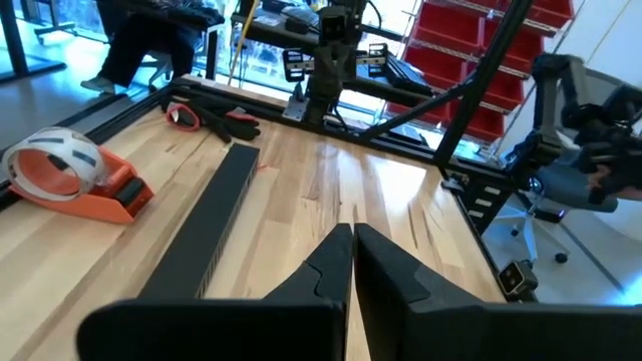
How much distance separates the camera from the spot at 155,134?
The camera is separated from the spot at 155,134 by 65.0 cm.
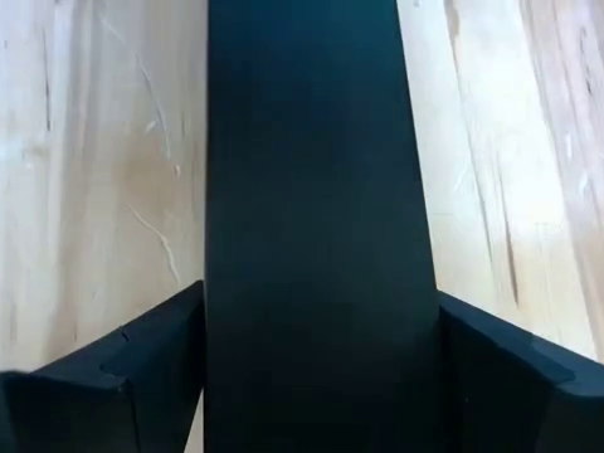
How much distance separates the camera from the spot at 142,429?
The camera is separated from the spot at 142,429 by 6.0 cm.
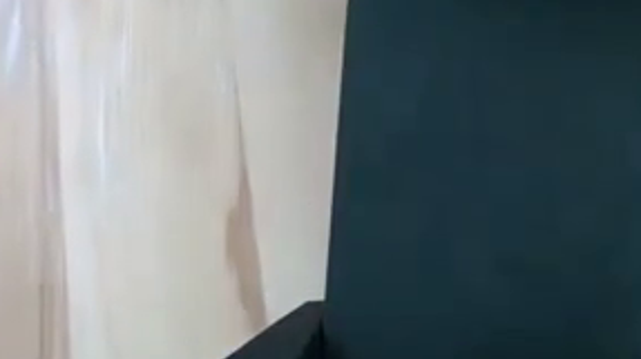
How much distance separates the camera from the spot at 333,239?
The camera is separated from the spot at 333,239 by 9.1 cm.
